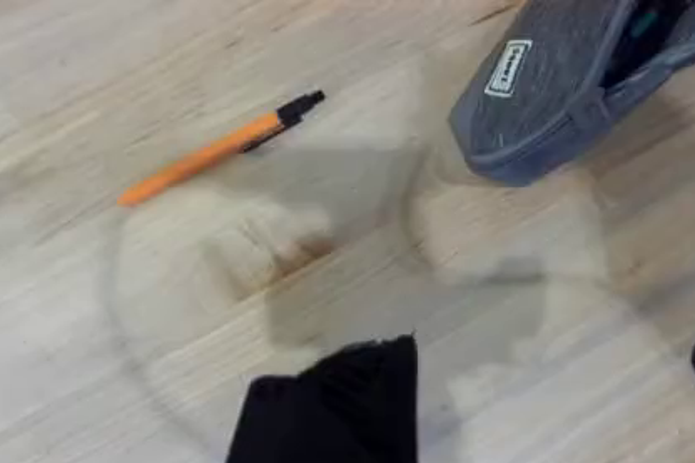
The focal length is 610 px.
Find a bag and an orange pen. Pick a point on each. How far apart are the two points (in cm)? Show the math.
Bag: pixel (560, 92), depth ≈ 35.2 cm
Orange pen: pixel (218, 149), depth ≈ 39.4 cm
Offset in the image plane ≈ 21.3 cm
Depth offset = 39.4 - 35.2 = 4.2 cm
Distance = √(offset in the image plane² + depth offset²) = √(21.3² + 4.2²) = 21.7 cm
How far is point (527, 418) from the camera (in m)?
0.462
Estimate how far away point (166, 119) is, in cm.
38.8
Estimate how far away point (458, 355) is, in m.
0.446
